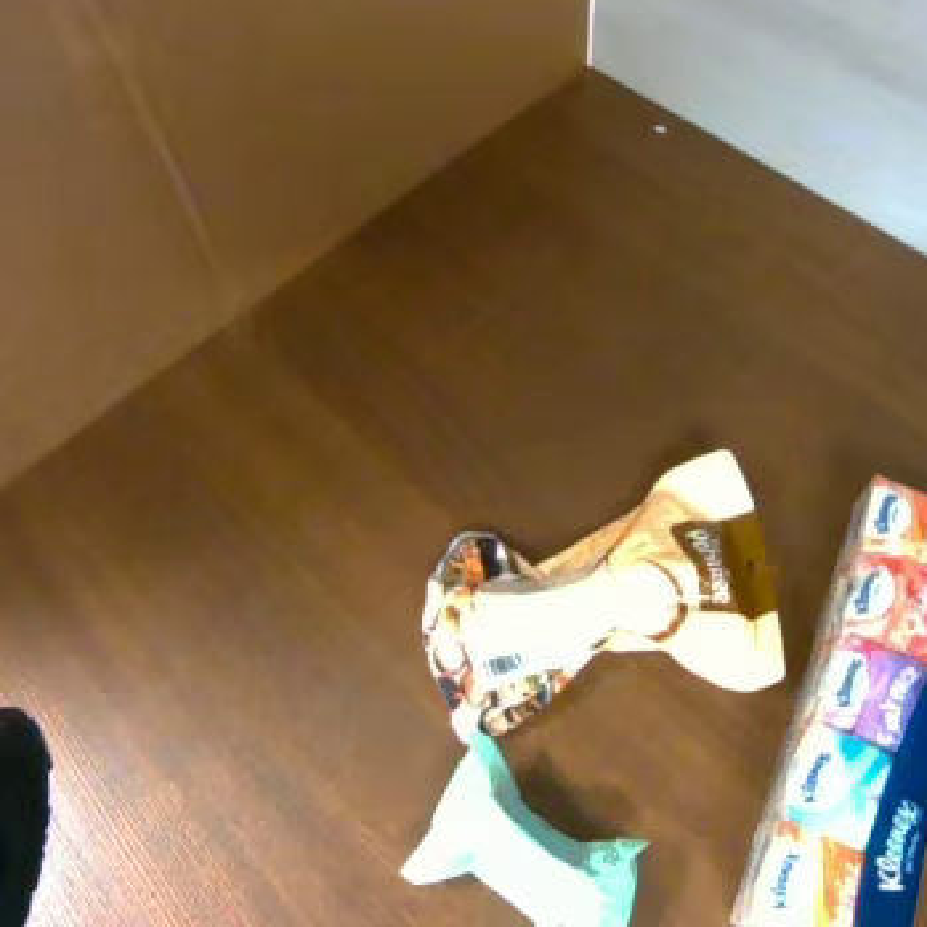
to get centred horizontally in the frame, the colourful tissue pack near (853,795) needs to go left.
Carrying the colourful tissue pack near (853,795) to the beige snack packet near (657,585) means a horizontal move to the left in the frame.
The vertical direction in the picture that takes the beige snack packet near (657,585) to the colourful tissue pack near (853,795) is down.
Taking the teal packet near (564,877) as reference, the colourful tissue pack near (853,795) appears on the right side in the photo.
